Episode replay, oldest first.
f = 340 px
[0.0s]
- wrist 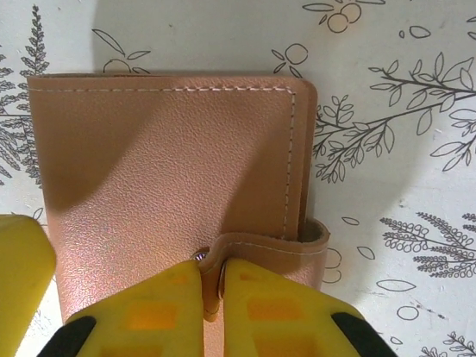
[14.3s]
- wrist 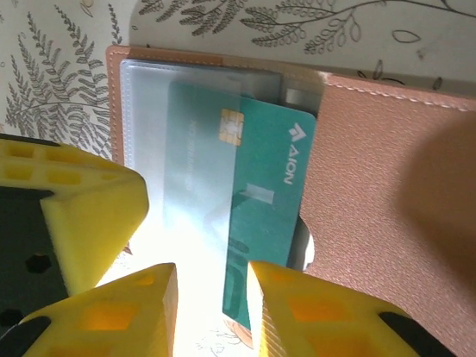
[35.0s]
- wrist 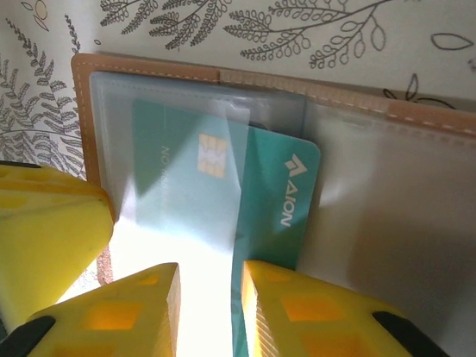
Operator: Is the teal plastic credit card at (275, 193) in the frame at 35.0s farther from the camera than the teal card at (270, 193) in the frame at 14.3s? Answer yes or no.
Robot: no
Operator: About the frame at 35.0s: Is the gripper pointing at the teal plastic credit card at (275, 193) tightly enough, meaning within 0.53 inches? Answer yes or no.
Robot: no
